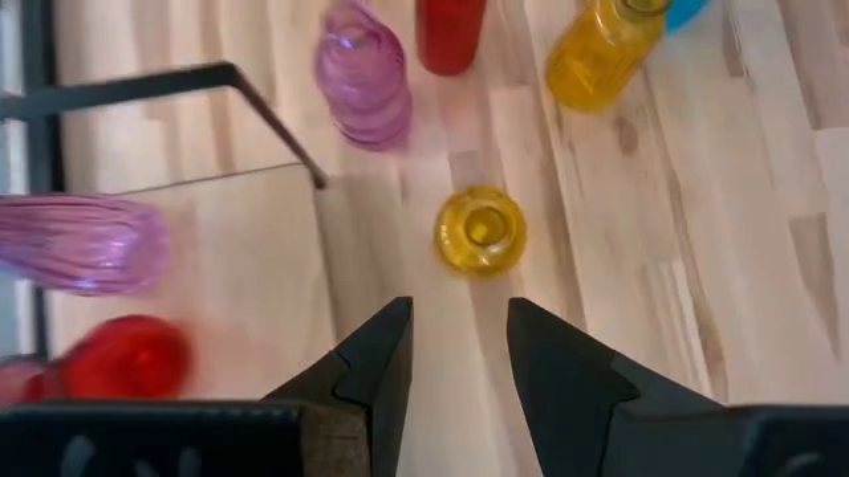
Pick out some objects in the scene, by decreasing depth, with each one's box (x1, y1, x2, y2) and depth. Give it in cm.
wooden board: [145, 0, 849, 477], 35.1 cm
red bottle: [417, 0, 487, 76], 30.4 cm
yellow glass bottle: [547, 0, 671, 113], 30.3 cm
wooden board: [49, 164, 336, 399], 30.3 cm
yellow glass bottle: [435, 187, 527, 278], 25.7 cm
purple glass bottle: [316, 0, 413, 151], 25.5 cm
red bottle: [57, 315, 191, 399], 25.0 cm
purple glass bottle: [0, 195, 170, 295], 24.4 cm
black metal frame: [0, 0, 328, 356], 17.7 cm

